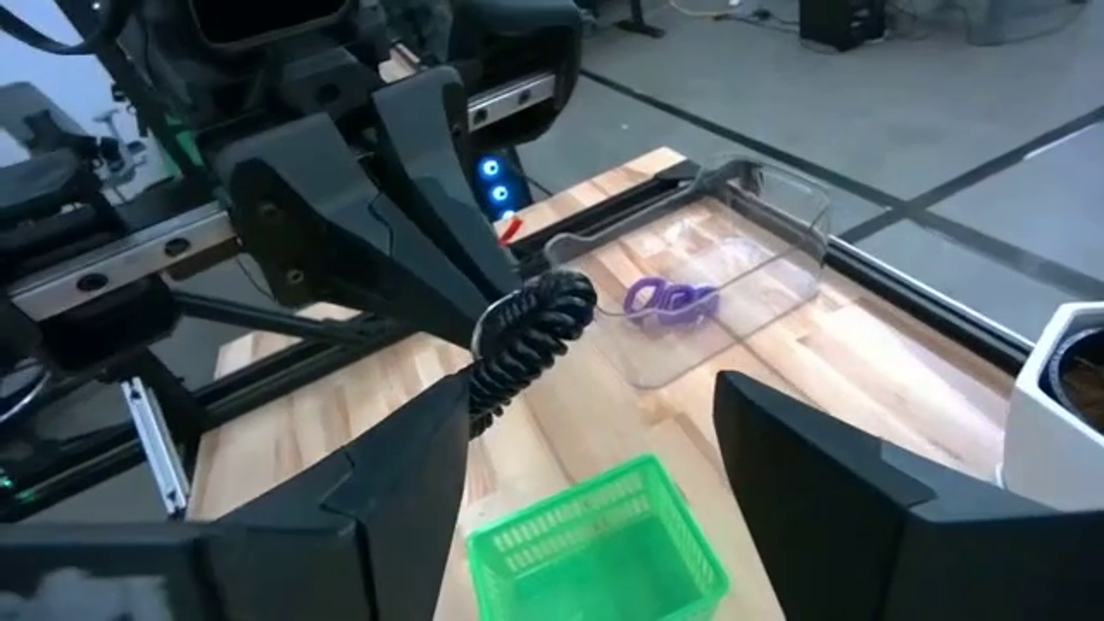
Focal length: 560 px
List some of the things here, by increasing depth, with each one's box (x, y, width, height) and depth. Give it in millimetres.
white pot: [997, 302, 107, 209]; 283 mm
green plastic basket: [467, 455, 263, 166]; 426 mm
clear plastic container: [545, 159, 285, 229]; 646 mm

